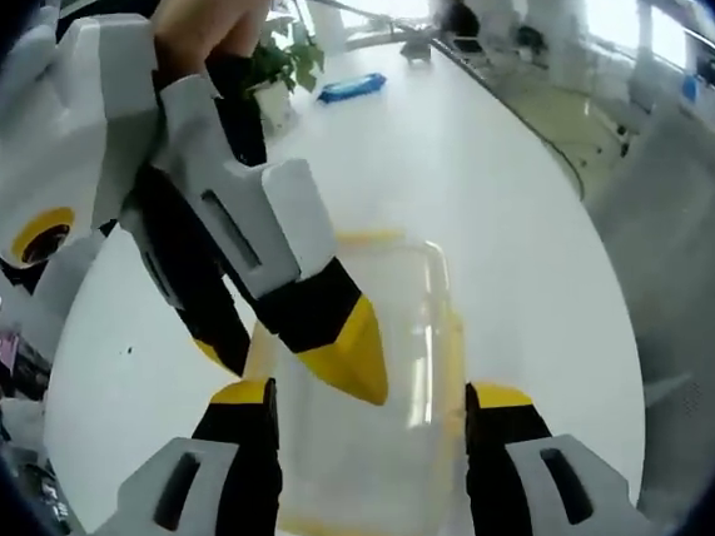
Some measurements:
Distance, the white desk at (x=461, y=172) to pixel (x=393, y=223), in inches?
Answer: Around 4.6 inches
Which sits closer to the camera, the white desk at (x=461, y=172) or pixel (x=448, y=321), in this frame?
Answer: Pixel (x=448, y=321)
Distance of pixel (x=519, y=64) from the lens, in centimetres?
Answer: Around 244.6 centimetres
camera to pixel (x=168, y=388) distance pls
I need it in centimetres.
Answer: Around 21.9 centimetres
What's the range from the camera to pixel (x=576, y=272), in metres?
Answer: Around 0.182 metres
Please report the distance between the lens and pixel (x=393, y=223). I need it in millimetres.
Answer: Around 274 millimetres
